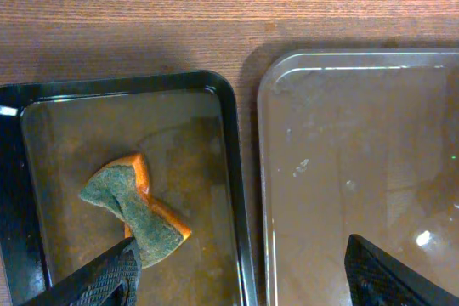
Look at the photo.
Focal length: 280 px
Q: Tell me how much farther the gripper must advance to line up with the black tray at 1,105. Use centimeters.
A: 13.2 centimeters
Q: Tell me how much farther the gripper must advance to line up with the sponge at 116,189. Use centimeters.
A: 11.4 centimeters
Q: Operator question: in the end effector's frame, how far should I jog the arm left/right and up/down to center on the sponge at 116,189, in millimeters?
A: 102 millimeters to the left; 51 millimeters down
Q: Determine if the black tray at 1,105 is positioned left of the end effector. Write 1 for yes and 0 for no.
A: 1
